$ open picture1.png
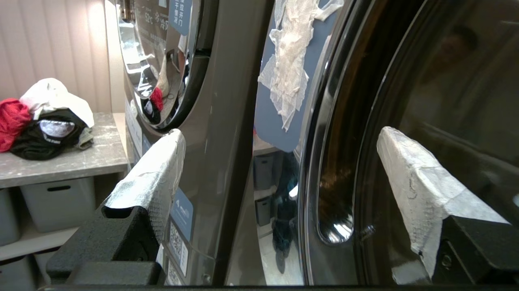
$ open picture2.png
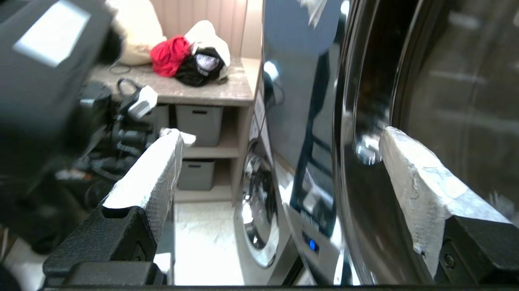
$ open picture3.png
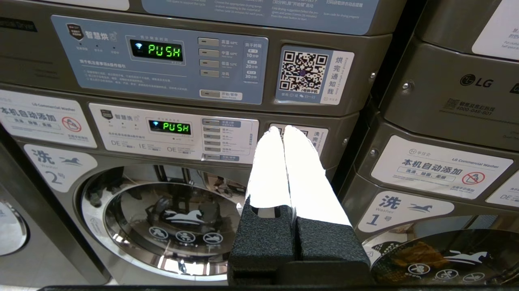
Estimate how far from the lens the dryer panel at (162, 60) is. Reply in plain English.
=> Estimated at 37.0 cm.
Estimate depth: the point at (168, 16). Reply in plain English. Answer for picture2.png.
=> Its depth is about 135.3 cm.
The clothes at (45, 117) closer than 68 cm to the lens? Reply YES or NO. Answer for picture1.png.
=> NO
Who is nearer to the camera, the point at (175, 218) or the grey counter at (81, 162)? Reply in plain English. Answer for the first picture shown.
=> The point at (175, 218) is closest.
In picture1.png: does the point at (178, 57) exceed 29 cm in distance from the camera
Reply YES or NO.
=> YES
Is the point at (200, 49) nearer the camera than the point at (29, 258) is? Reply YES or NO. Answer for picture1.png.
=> YES
